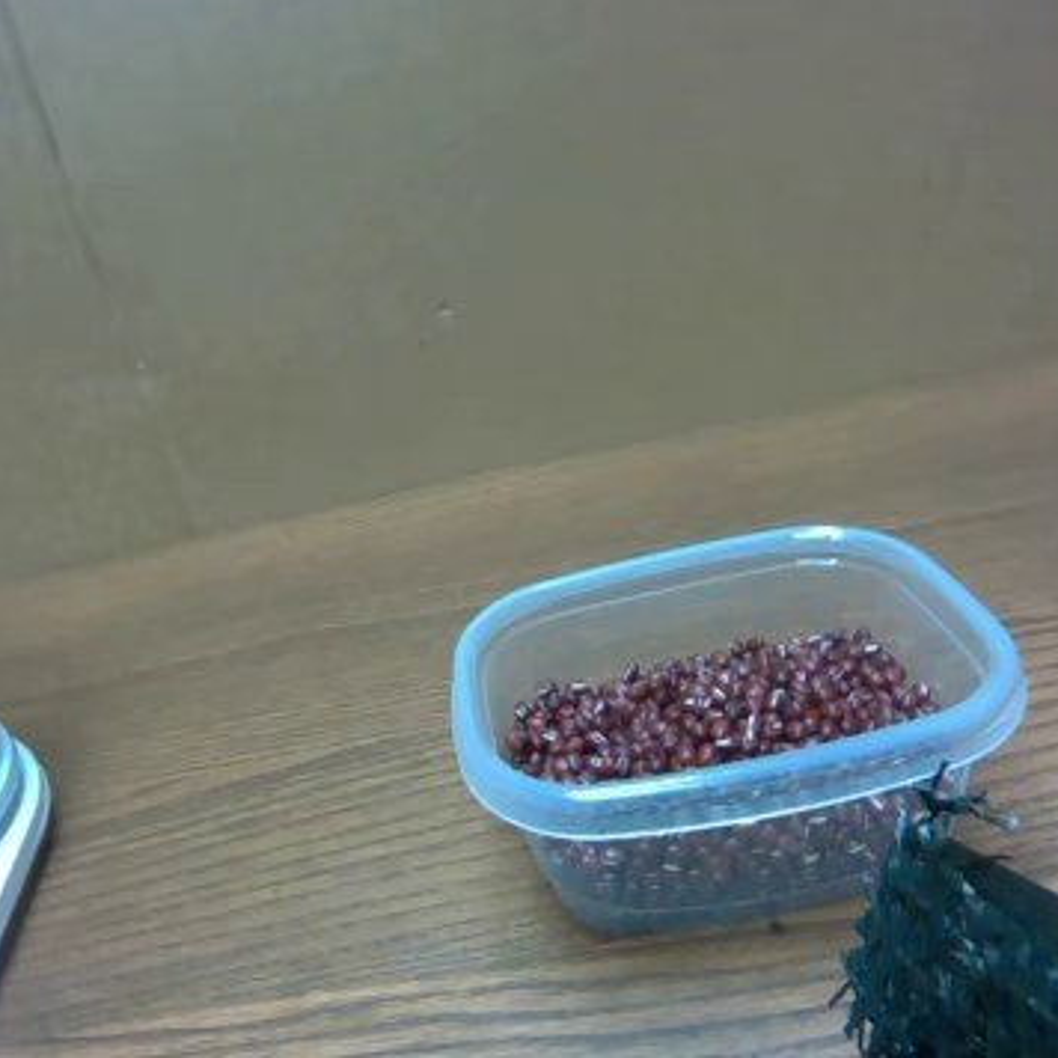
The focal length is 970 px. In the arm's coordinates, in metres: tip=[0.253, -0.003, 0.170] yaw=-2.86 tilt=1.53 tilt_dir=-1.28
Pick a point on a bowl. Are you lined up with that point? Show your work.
Bowl: pixel (753, 836)
Going straight down, the gripper lands: below the picture
Gap right in the picture ~ 0.062 m
Gap up in the picture ~ 0.126 m
Picture right, in the arm's axes = (cos(yaw), sin(yaw)) = (cos(-2.86), sin(-2.86)) = (-0.961, -0.278)
Picture up, in the arm's axes = (-sin(yaw), cos(yaw)) = (0.278, -0.961)
Move = gap right * picture right + gap up * picture up = 0.062 * (-0.961, -0.278) + 0.126 * (0.278, -0.961) = (-0.025, -0.138) m
New position = tip + move = (0.253, -0.003) + (-0.025, -0.138) = (0.228, -0.141) m
Length of the move = sqrt((-0.025)**2 + (-0.138)**2) = 0.140 m
Lined up (within 0.02 m)? 0.140 >= 0.02, so no
